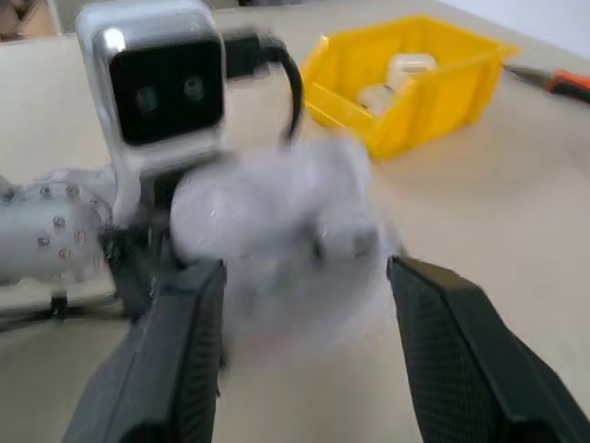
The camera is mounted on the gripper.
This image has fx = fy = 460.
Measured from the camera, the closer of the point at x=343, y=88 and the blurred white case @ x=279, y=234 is the blurred white case @ x=279, y=234.
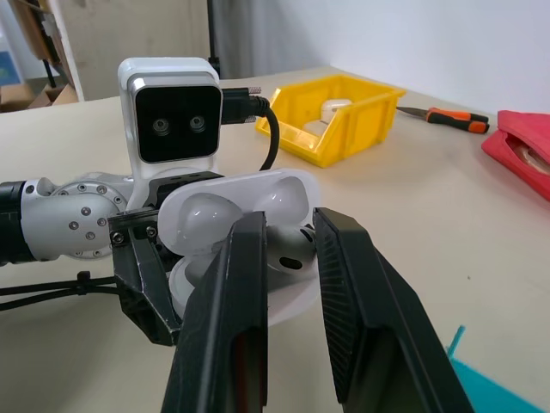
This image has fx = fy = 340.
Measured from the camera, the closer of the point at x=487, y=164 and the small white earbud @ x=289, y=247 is the small white earbud @ x=289, y=247.
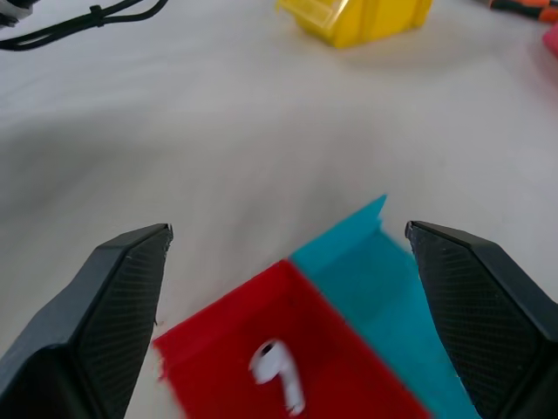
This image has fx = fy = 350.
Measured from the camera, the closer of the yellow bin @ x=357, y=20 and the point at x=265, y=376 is the point at x=265, y=376.
